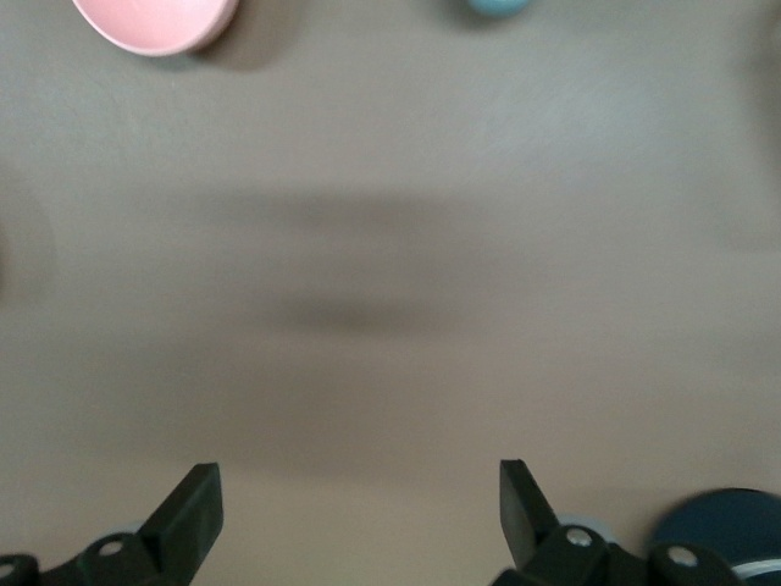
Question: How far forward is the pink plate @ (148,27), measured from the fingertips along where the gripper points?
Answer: 24.7 centimeters

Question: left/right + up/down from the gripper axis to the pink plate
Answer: left by 18.6 centimeters; up by 25.0 centimeters

